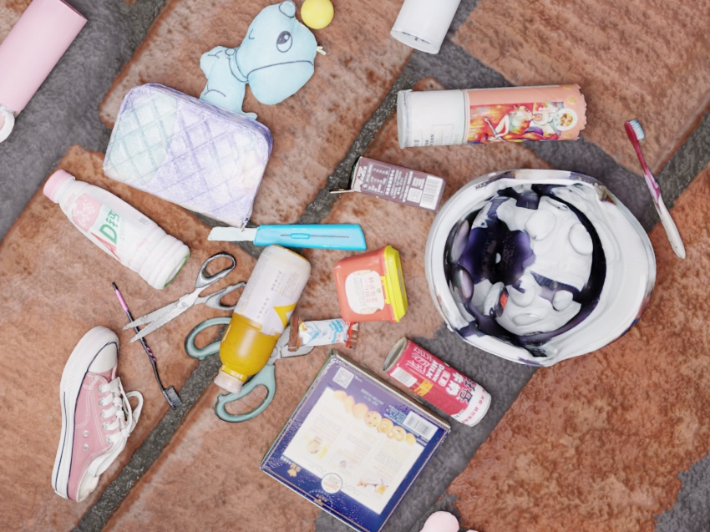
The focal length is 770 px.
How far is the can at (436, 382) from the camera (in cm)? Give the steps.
Edges: (389, 353), (485, 415)
Physical span across the view: about 14.7 cm
Span in pixels = sqrt((485 - 389)^2 + (415 - 353)^2) = 114 px
Depth = focal length * physical span / span in pixels = 770 * 14.7 / 114 = 99.3 cm
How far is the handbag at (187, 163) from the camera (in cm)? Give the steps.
Edges: (114, 123), (261, 180)
Physical span across the view: about 19.6 cm
Span in pixels = sqrt((261 - 114)^2 + (180 - 123)^2) = 158 px
Depth = focal length * physical span / span in pixels = 770 * 19.6 / 158 = 95.5 cm
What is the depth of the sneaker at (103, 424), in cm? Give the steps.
Edges: (98, 325), (83, 500)
Physical span across the view: about 22.4 cm
Span in pixels = sqrt((98 - 83)^2 + (500 - 325)^2) = 176 px
Depth = focal length * physical span / span in pixels = 770 * 22.4 / 176 = 98.0 cm
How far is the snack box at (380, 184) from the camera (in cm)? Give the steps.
Edges: (330, 191), (436, 209)
Physical span across the view: about 13.0 cm
Span in pixels = sqrt((436 - 330)^2 + (209 - 191)^2) = 108 px
Depth = focal length * physical span / span in pixels = 770 * 13.0 / 108 = 92.7 cm
